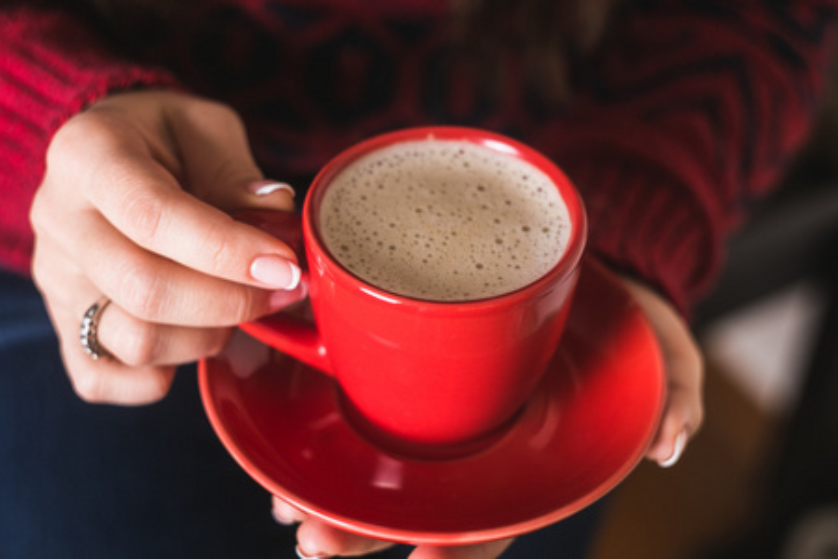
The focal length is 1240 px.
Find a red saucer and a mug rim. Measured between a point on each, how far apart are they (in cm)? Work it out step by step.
Red saucer: at (468, 489), depth ≈ 37.4 cm
Mug rim: at (473, 138), depth ≈ 39.3 cm
Offset in the image plane ≈ 10.8 cm
Depth offset = 39.3 − 37.4 = 1.9 cm
Total distance = √(offset in the image plane² + depth offset²) = √(10.8² + 1.9²) = 11.0 cm
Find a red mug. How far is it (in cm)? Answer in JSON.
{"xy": [425, 340], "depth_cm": 34.4}
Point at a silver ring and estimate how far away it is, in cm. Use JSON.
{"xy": [94, 328], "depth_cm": 39.2}
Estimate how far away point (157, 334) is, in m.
0.382
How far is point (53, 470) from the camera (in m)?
0.416
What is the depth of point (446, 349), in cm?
34.6
